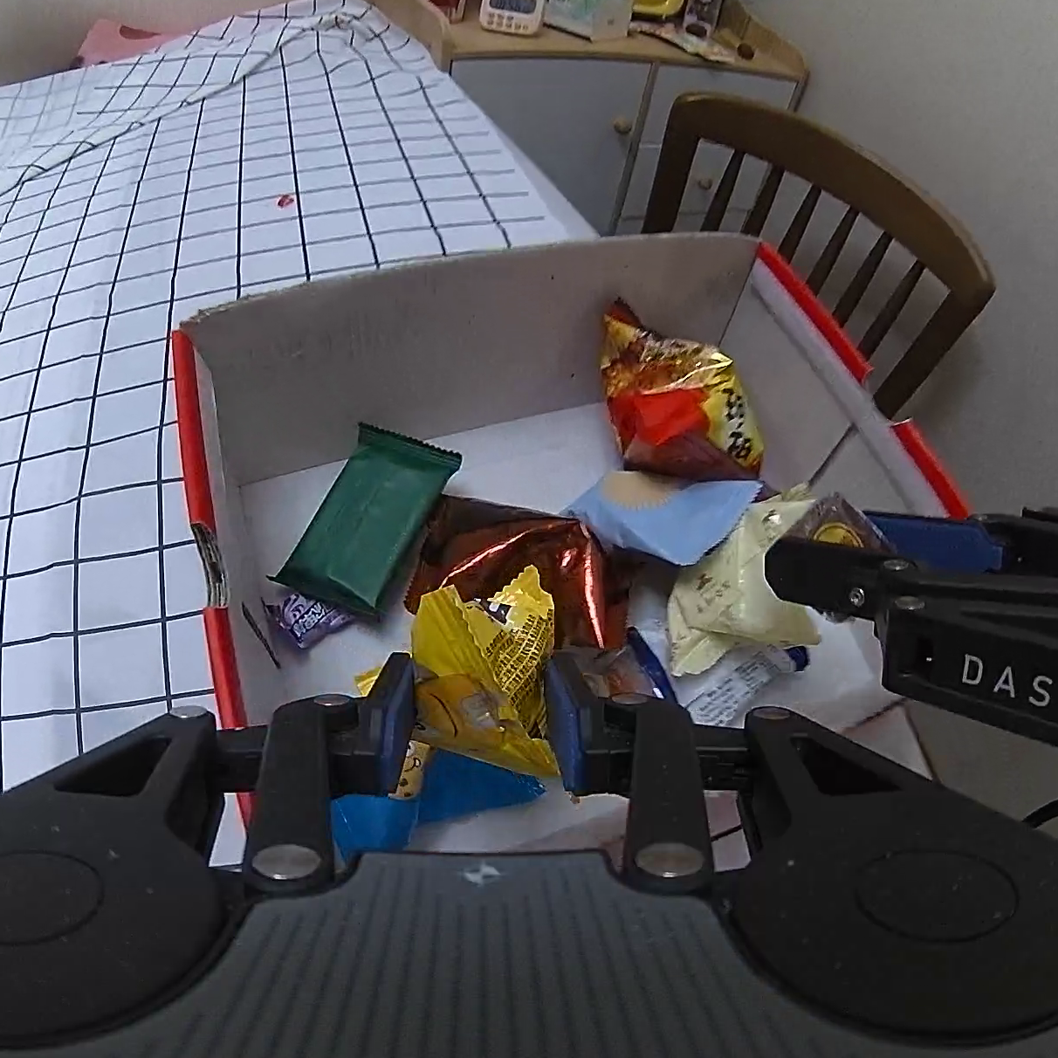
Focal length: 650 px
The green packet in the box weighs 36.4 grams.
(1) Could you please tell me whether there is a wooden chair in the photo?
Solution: Yes, there is a wooden chair at the upper right.
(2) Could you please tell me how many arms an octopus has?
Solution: Eight arms
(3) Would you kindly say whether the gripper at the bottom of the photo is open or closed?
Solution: It is partly open, with its jaws on either side of a yellow wrapper.
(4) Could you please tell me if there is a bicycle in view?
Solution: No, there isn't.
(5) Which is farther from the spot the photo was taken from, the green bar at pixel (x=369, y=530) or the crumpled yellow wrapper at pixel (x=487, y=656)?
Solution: green bar
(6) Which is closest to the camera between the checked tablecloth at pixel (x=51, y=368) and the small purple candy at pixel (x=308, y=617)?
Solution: small purple candy
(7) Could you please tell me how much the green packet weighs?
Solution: 36.4 grams
